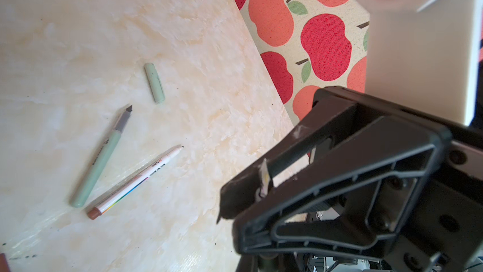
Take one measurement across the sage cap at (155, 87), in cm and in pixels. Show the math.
Physical size ≈ 5.8 cm
Edge pixels: (148, 63), (160, 102)
Apparent size = √((160 - 148)² + (102 - 63)²) = 41 px
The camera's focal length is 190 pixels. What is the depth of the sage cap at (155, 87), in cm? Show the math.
Distance = focal length × physical size / apparent size = 190 × 5.8 / 41 = 26.9 cm
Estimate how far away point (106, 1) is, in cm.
27.2
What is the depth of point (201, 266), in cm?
27.5
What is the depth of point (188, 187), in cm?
29.3
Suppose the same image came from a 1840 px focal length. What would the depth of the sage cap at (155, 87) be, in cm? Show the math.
Distance = focal length × physical size / apparent size = 1840 × 5.8 / 41 = 260.3 cm
